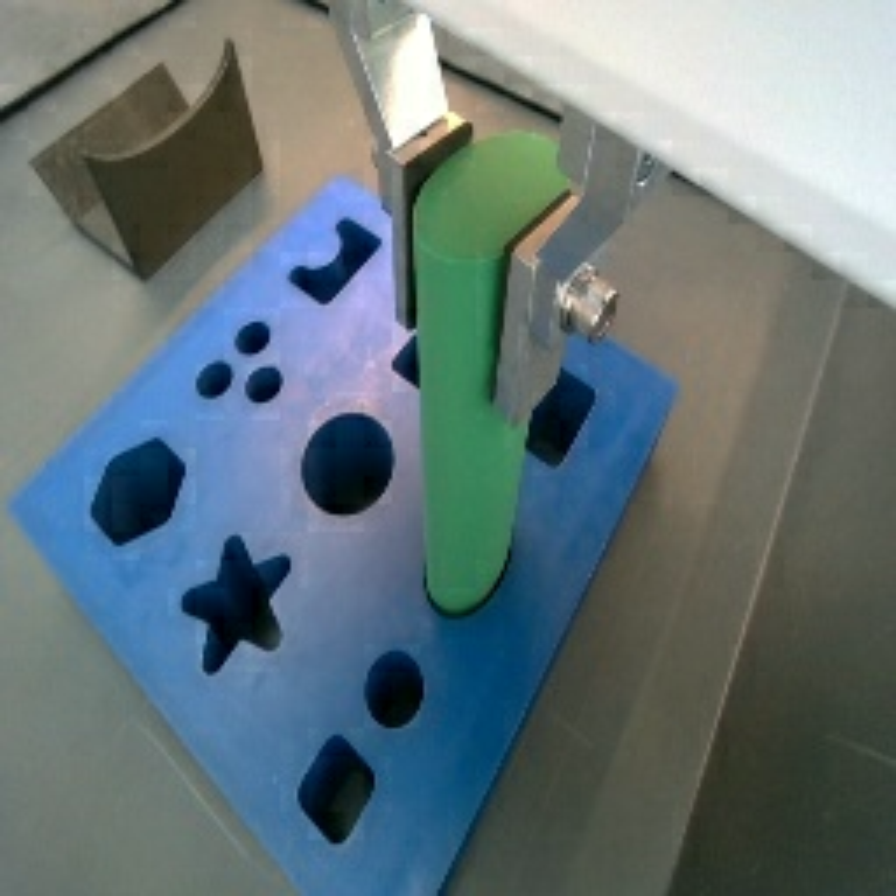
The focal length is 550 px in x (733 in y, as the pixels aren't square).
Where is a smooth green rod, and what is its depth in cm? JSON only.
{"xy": [467, 215], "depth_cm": 12.5}
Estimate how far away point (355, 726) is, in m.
0.206
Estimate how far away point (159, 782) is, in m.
0.244
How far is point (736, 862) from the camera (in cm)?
20.1
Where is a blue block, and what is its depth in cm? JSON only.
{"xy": [386, 803], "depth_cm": 19.4}
